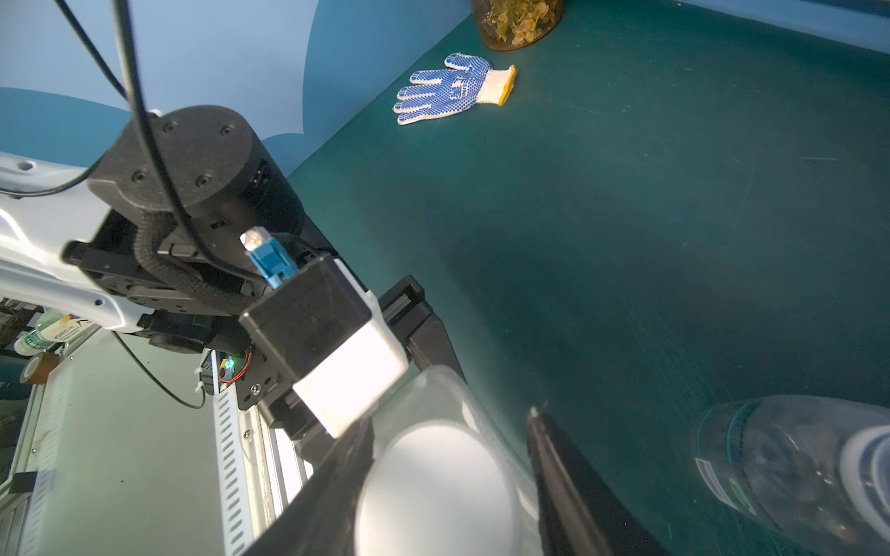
To point right at the round bottle at (795, 461), I need to shift 0.155 m to the right and 0.049 m down.
Ignoring sideways offset, the round bottle at (795, 461) is ahead of the fingertips along the approach axis by 0.025 m.
